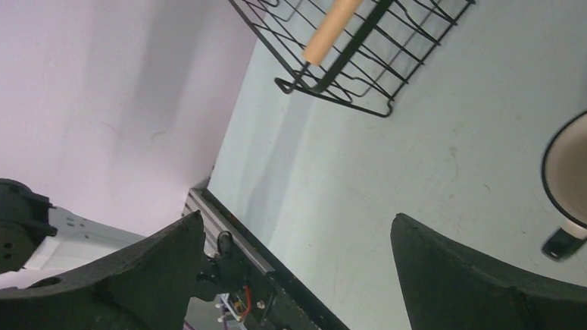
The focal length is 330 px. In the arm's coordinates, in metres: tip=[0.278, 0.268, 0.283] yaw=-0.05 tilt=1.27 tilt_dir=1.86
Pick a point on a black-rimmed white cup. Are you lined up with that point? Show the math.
Black-rimmed white cup: at (579, 168)
Where the gripper would land, going straight down: (491, 240)
Gap right in the picture ≈ 0.086 m
Gap up in the picture ≈ 0.042 m
Picture right, in the arm's axes = (cos(yaw), sin(yaw)) = (cos(-0.05), sin(-0.05)) = (0.999, -0.050)
Picture up, in the arm's axes = (-sin(yaw), cos(yaw)) = (0.050, 0.999)
Move = gap right * picture right + gap up * picture up = 0.086 * (0.999, -0.050) + 0.042 * (0.050, 0.999) = (0.088, 0.038) m
Target = tip + move = (0.278, 0.268) + (0.088, 0.038) = (0.366, 0.306) m
Distance to move = sqrt(0.088^2 + 0.038^2) = 0.096 m
Lined up (within 0.02 m)? 0.096 >= 0.02, so no
